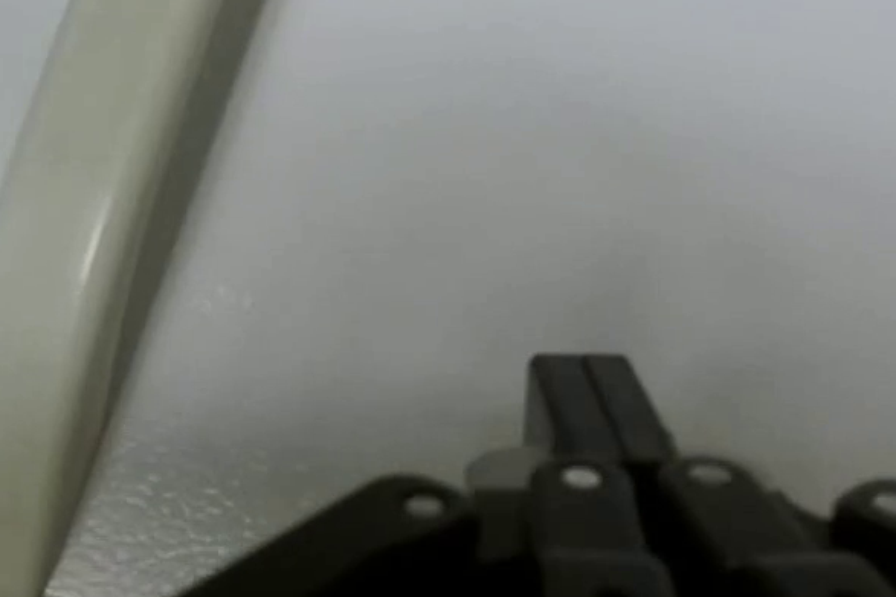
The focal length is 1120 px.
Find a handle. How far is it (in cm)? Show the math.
Location: (22, 416)
Endpoints: (15, 147), (157, 190)
Apparent size = √((157 - 15)² + (190 - 147)²) = 148 px
Real size ≈ 2.7 cm
Distance = focal length × real size / apparent size = 1120 × 2.7 / 148 = 20.4 cm
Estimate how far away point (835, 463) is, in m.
0.223
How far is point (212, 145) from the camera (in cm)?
24.0
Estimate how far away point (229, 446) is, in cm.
23.2
